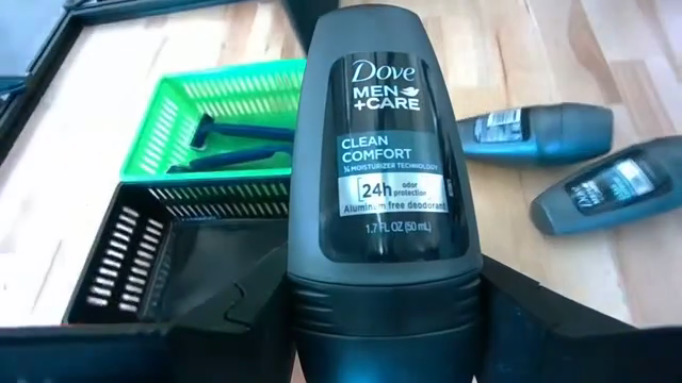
Measured from the camera, the grey roll-on deodorant at (386, 181) is 7 cm away.
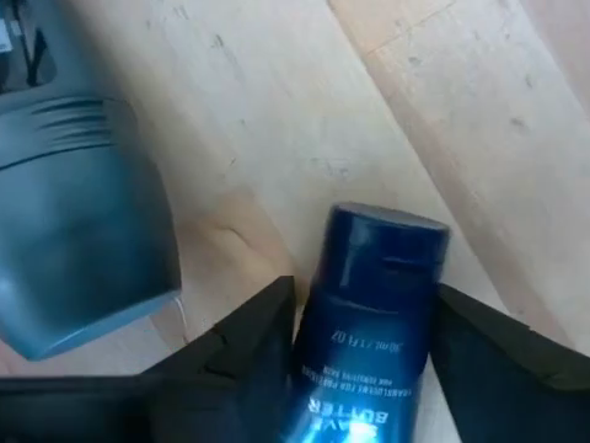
Measured from the camera, the small dark blue tube at (375, 307) is 8 cm away.
